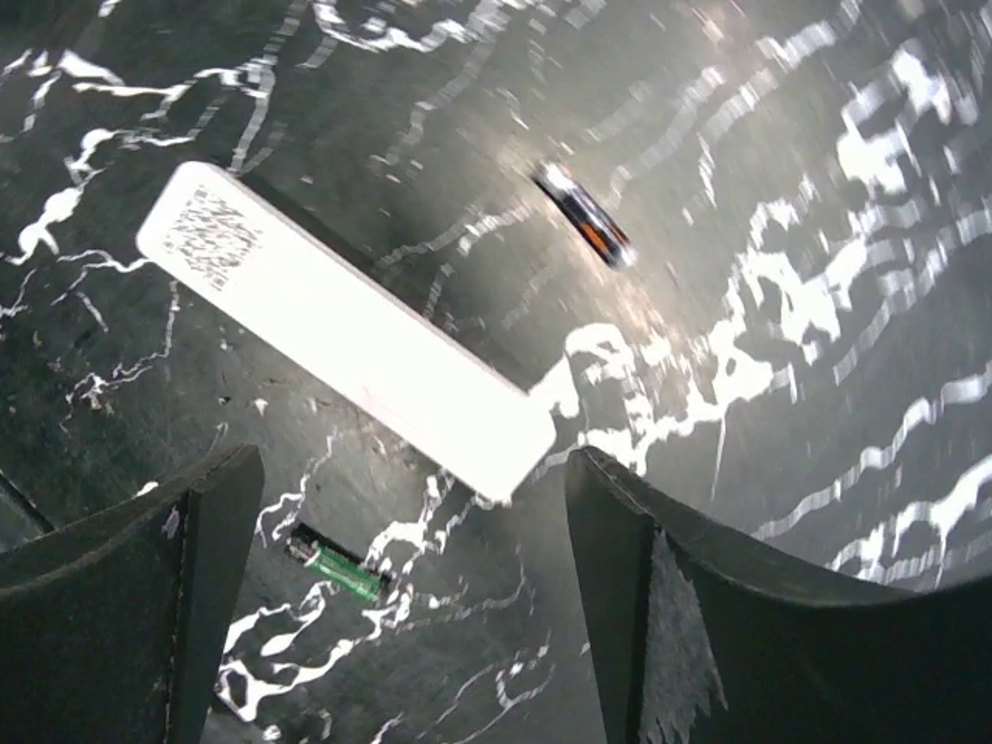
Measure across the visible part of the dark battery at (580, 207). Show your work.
Actual size ≈ 4.5 cm
Edges: (542, 163), (630, 266)
Apparent size = √((630 − 542)² + (266 − 163)²) = 135 px
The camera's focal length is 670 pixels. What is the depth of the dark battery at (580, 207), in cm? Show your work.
Depth = focal length × actual size ÷ apparent size = 670 × 4.5 ÷ 135 = 22.3 cm
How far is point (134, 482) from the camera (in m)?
0.26
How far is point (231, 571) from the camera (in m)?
0.13
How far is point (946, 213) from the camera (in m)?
0.23
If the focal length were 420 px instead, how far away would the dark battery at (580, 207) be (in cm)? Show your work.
Depth = focal length × actual size ÷ apparent size = 420 × 4.5 ÷ 135 = 14.0 cm
